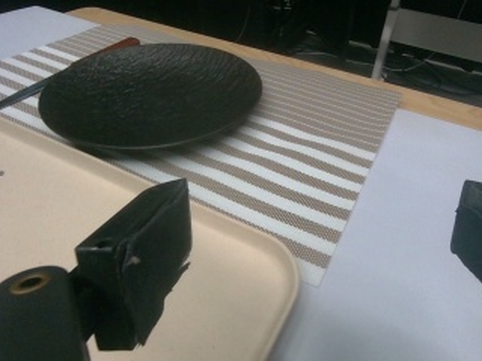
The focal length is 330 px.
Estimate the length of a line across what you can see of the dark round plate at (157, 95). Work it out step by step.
Actual span ≈ 20.1 cm
Edge pixels: (39, 103), (261, 88)
Span in the image = sqrt((261 - 39)^2 + (103 - 88)^2) = 223 px
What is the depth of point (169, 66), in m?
0.376
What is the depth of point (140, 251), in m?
0.068
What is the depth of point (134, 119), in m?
0.304
